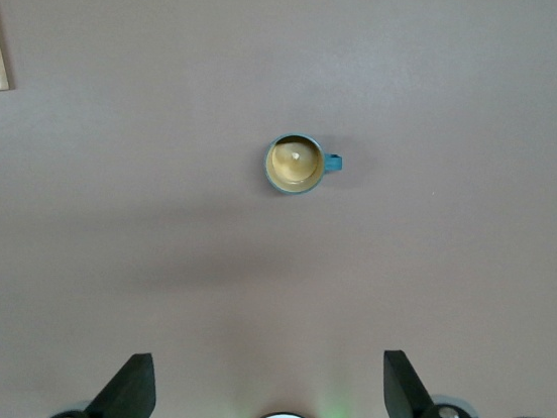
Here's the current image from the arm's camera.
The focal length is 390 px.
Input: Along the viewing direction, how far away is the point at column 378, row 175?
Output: 61.3 cm
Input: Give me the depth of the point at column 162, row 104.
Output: 61.6 cm
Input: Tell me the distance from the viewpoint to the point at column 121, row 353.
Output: 71.0 cm
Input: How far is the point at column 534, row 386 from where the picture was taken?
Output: 66.6 cm
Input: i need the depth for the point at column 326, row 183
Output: 62.2 cm
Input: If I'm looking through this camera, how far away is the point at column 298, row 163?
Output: 60.9 cm
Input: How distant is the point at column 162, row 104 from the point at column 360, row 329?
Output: 49.4 cm
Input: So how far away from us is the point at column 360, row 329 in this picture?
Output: 66.8 cm
